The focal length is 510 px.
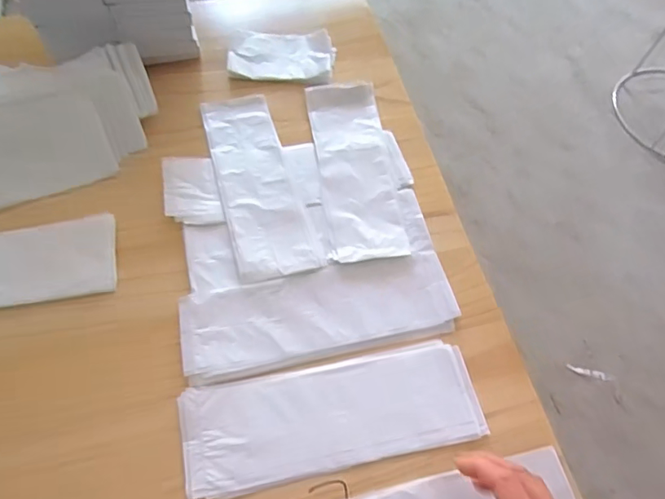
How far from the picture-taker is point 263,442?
1.419ft

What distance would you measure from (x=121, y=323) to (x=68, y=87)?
0.831ft

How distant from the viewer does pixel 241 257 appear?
506 mm

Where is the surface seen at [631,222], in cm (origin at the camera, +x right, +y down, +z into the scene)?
(66.1, -6.0, 112.5)

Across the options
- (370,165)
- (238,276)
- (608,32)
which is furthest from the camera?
(608,32)

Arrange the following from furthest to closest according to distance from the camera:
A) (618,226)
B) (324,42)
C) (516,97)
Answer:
1. (516,97)
2. (618,226)
3. (324,42)

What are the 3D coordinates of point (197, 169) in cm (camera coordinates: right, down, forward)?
(-14.7, -8.8, 55.6)

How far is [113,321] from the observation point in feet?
1.687

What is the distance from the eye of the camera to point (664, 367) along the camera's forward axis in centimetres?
97.6

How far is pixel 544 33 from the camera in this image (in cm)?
140.6

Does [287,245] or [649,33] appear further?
[649,33]

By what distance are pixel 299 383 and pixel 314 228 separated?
161 mm

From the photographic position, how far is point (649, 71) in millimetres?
1364

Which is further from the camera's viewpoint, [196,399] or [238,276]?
[238,276]

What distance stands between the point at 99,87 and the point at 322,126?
246mm

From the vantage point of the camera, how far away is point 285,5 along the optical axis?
0.696 metres

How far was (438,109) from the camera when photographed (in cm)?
126.3

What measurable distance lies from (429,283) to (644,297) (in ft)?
2.533

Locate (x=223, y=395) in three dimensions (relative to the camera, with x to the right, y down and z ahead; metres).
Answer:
(-0.096, 0.128, 0.448)

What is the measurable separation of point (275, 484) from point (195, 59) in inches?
19.60

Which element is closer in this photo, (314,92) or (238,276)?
(238,276)

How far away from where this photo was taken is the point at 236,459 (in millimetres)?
425

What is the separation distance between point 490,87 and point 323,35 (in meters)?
0.764
